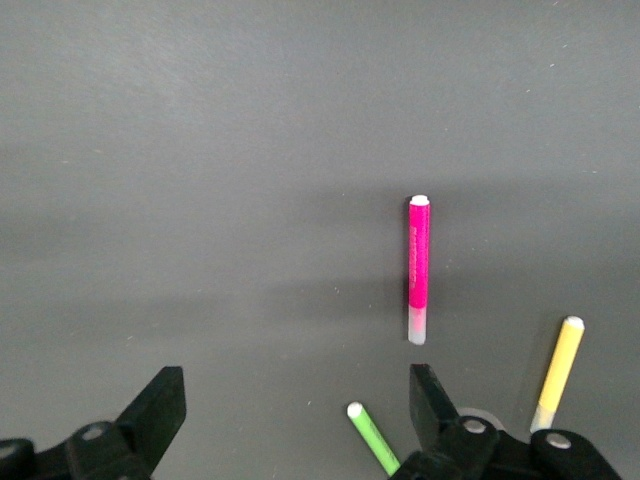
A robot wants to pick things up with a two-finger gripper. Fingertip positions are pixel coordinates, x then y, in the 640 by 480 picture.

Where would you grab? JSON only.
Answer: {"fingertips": [[536, 370], [573, 371]]}

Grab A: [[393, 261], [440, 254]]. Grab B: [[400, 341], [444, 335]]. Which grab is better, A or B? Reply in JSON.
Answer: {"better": "A", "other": "slips"}

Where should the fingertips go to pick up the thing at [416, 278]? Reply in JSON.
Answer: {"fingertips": [[395, 269], [438, 266]]}

